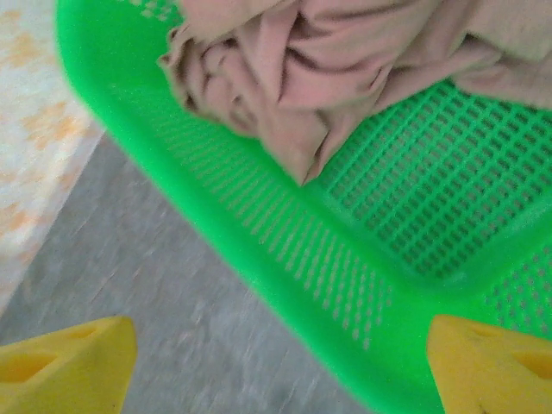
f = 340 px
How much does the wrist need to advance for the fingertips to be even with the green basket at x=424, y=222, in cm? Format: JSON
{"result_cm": 13.3}
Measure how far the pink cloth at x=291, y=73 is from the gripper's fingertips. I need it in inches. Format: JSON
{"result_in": 5.9}
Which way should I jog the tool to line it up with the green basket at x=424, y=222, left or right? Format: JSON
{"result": "right"}
